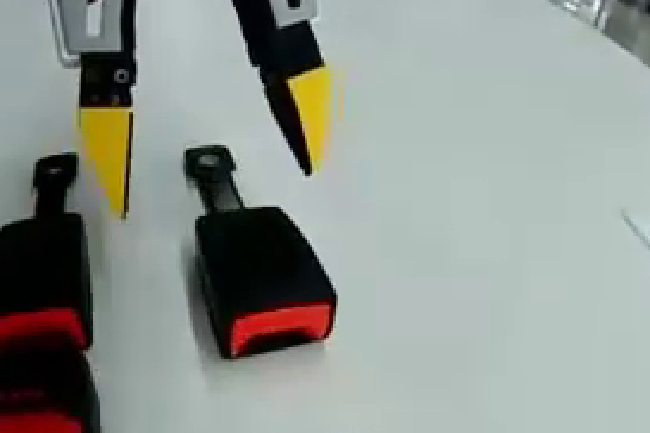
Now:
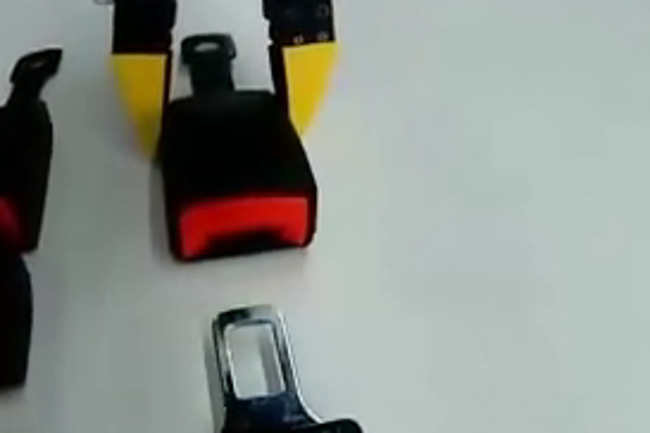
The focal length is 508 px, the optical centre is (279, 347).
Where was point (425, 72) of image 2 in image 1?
[400, 170]
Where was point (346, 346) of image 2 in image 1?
[363, 420]
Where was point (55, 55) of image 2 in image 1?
[72, 160]
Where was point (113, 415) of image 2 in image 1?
out of view
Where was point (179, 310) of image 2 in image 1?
[230, 402]
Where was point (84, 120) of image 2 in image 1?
[111, 225]
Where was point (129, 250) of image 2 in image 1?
[176, 349]
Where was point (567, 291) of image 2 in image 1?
[532, 357]
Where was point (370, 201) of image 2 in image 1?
[367, 296]
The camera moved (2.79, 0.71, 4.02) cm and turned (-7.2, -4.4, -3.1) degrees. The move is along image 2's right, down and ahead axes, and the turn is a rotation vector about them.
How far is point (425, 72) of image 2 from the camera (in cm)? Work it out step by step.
Match in image 1: (400, 170)
Lens distortion: too large to triangulate
Depth ≈ 25.4 cm
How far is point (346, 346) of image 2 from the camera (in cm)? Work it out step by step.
Match in image 1: (363, 420)
Lens distortion: small
Corrected for the turn = (363, 420) rotated by (7.2, 4.4, 3.1) degrees = (400, 362)
Parallax in x = 400 - 346 = 54 px
Pixels from centre = 400 - 279 = 121 px
Depth = (focal length * move right - pixels from centre * move ahead) / parallax = (508 * 2.79 - 121 * 4.02) / 54 = (1417.32 - 486.42) / 54 = 930.9 / 54 = 17.2 cm
